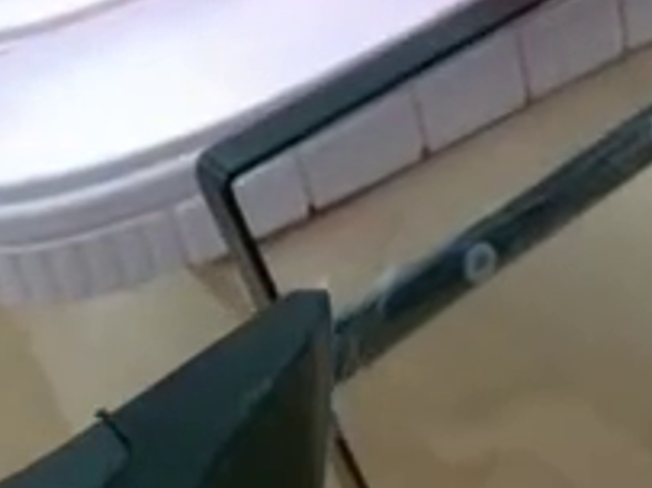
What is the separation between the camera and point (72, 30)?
0.246m

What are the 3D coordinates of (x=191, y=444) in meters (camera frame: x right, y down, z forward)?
(-0.009, 0.013, 0.073)

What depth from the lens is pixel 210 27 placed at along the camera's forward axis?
0.225 m

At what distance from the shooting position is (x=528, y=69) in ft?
0.657

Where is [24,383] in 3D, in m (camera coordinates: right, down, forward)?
(-0.123, 0.057, 0.452)

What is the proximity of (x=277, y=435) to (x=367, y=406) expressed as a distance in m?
0.289

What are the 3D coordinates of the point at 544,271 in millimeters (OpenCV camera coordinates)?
(85, 10, 399)

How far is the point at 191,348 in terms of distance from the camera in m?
0.435

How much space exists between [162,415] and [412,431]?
28.2 centimetres

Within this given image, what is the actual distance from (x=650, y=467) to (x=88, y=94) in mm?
198

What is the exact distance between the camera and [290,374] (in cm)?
8.8

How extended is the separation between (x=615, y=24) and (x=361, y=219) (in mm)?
68

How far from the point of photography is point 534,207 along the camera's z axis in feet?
0.617

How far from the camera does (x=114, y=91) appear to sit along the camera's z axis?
20.6 cm

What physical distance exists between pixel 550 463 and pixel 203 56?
17.8 centimetres

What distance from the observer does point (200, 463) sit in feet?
0.229

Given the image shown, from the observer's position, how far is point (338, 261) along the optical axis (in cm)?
18.3
